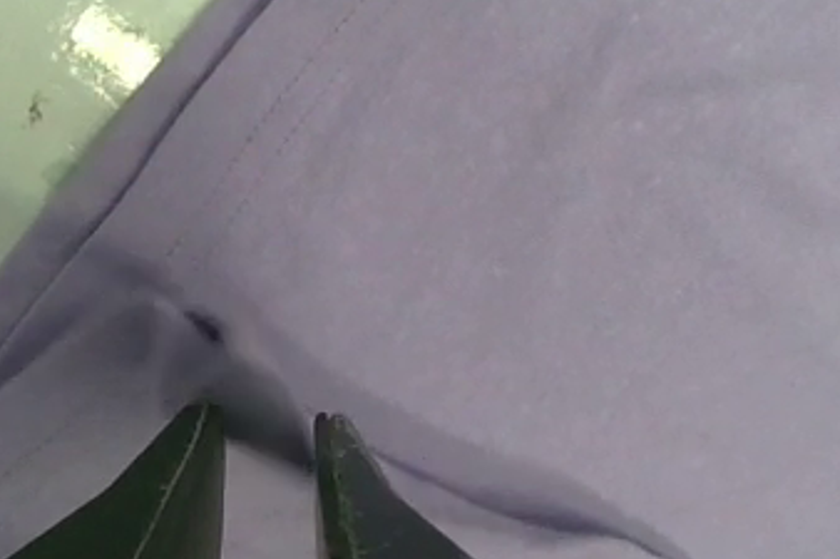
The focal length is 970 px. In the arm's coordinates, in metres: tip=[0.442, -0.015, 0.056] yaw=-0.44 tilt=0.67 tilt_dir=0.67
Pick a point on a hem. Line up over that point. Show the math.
Hem: at (229, 336)
Where the gripper would land: (197, 341)
Gap right in the image ≈ 0.007 m
Gap up in the image ≈ 0.000 m
Image right, in the arm's axes = (cos(yaw), sin(yaw)) = (cos(-0.44), sin(-0.44)) = (0.905, -0.426)
Image up, in the arm's axes = (-sin(yaw), cos(yaw)) = (0.426, 0.905)
Move = gap right × image right + gap up × image up = 0.007 × (0.905, -0.426) + 0.000 × (0.426, 0.905) = (0.006, -0.003) m
New position = tip + move = (0.442, -0.015) + (0.006, -0.003) = (0.448, -0.018) m
Distance to move = √(0.006² + (-0.003)²) = 0.007 m
Lined up before the move (within 0.02 m)? 0.007 < 0.02, so yes
